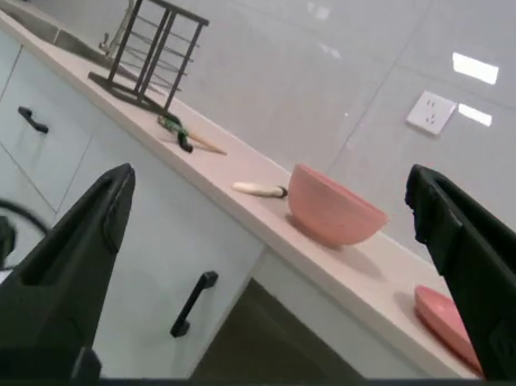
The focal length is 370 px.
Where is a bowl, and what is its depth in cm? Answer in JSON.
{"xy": [335, 207], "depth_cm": 44.8}
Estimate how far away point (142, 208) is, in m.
0.554
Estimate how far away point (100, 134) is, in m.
0.629
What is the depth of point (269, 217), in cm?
46.2
